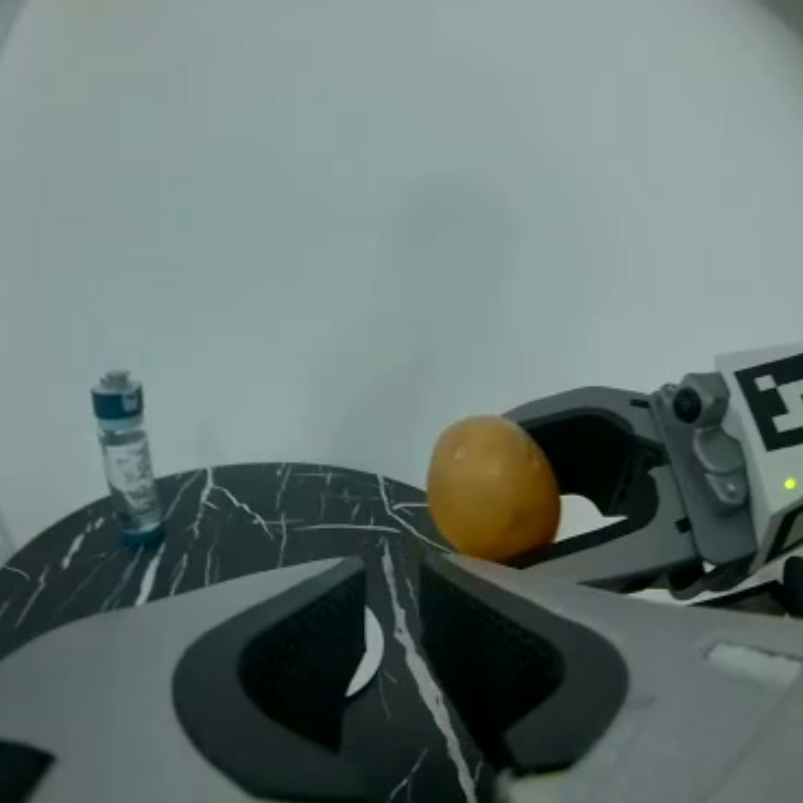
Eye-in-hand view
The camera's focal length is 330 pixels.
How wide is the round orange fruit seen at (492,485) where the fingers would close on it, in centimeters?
6.0 cm
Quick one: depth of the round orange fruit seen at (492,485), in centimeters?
13.8 cm
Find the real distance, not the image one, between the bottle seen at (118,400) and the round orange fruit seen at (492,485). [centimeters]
45.6 cm
